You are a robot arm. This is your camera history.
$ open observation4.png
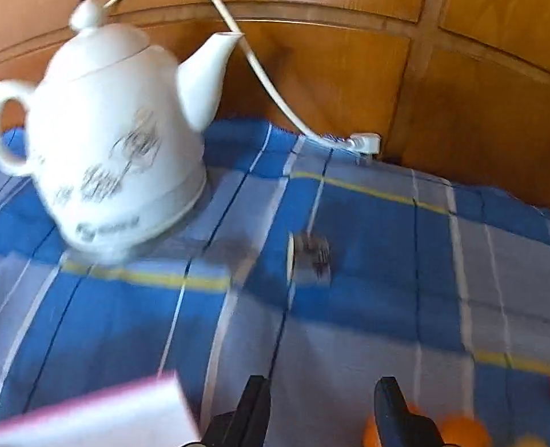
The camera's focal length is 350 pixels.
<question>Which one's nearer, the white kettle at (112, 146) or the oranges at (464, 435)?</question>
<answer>the oranges</answer>
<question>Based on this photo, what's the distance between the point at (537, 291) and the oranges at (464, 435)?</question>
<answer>0.191 meters</answer>
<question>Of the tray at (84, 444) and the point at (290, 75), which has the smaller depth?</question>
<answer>the tray at (84, 444)</answer>
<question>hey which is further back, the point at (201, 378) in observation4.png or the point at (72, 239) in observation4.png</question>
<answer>the point at (72, 239) in observation4.png</answer>
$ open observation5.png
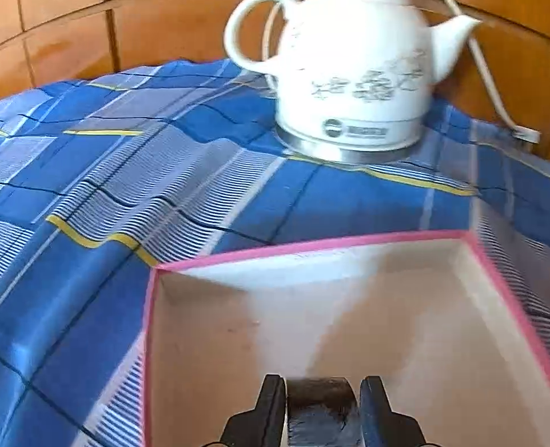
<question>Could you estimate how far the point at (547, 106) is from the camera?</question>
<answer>0.351 meters</answer>
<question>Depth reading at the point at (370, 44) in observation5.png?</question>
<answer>0.251 meters</answer>
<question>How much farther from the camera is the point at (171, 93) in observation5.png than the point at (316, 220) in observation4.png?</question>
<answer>0.180 meters</answer>
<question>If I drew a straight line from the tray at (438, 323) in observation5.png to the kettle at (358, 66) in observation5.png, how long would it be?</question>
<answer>0.204 meters</answer>
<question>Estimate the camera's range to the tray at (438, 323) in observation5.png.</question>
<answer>0.177 meters</answer>
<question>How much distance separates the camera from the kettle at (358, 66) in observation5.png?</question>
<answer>0.259 meters</answer>
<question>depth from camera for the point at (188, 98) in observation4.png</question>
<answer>0.245 meters</answer>
